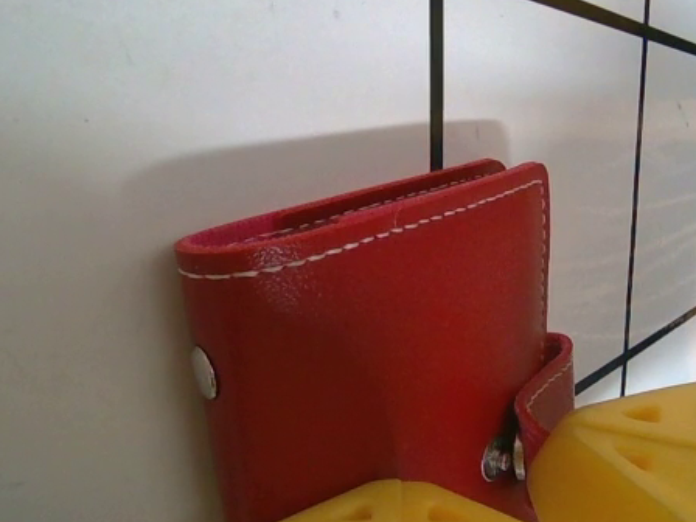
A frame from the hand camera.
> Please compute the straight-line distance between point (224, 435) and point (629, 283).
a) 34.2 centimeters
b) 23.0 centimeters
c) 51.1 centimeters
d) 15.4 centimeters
d
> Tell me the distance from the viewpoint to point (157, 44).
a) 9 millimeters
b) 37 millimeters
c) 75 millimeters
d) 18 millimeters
c
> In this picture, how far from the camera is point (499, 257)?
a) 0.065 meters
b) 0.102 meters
b
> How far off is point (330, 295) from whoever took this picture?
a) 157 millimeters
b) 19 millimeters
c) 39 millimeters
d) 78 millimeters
d
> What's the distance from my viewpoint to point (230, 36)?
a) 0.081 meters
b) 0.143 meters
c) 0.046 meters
a
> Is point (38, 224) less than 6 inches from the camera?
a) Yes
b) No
a
